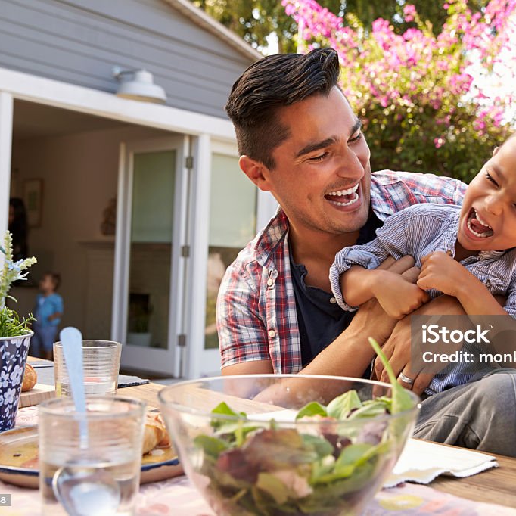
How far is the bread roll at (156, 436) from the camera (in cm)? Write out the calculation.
Edge pixels: (150, 412), (148, 453)
Real span ≈ 5.4 cm
Apparent span = √((150 - 148)² + (453 - 412)²) = 41 px
Focal length ≈ 680 px
Depth = focal length × real span / apparent span = 680 × 5.4 / 41 = 89.6 cm
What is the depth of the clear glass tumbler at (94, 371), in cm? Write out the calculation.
Edge pixels: (53, 366), (119, 366)
Real span ≈ 10.6 cm
Apparent span = 119 - 53 = 66 px
Depth = focal length × real span / apparent span = 680 × 10.6 / 66 = 109.2 cm
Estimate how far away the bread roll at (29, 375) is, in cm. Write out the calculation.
Edge pixels: (28, 363), (23, 392)
Real span ≈ 5.7 cm
Apparent span = √((28 - 23)² + (392 - 363)²) = 29 px
Depth = focal length × real span / apparent span = 680 × 5.7 / 29 = 133.7 cm
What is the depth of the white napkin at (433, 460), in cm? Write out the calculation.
Edge pixels: (390, 473), (497, 463)
Real span ≈ 14.1 cm
Apparent span = √((497 - 390)² + (473 - 463)²) = 107 px
Depth = focal length × real span / apparent span = 680 × 14.1 / 107 = 89.6 cm
